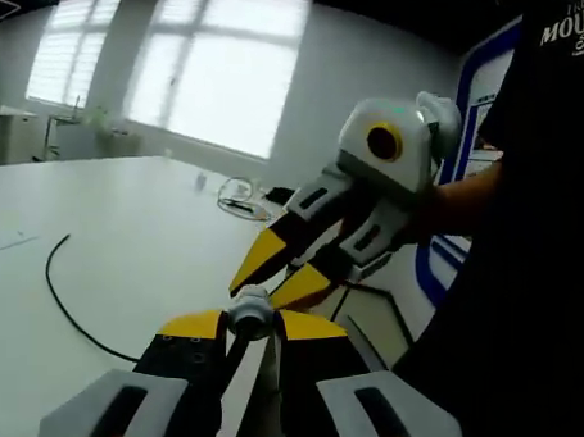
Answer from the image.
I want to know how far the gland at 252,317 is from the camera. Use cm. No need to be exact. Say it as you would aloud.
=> Twelve centimetres
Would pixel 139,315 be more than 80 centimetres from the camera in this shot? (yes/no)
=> No
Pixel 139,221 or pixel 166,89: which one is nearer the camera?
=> Pixel 139,221
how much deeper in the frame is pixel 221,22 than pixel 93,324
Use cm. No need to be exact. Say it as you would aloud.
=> One hundred seventy-eight centimetres
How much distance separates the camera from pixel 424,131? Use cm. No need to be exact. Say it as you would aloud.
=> Fifteen centimetres
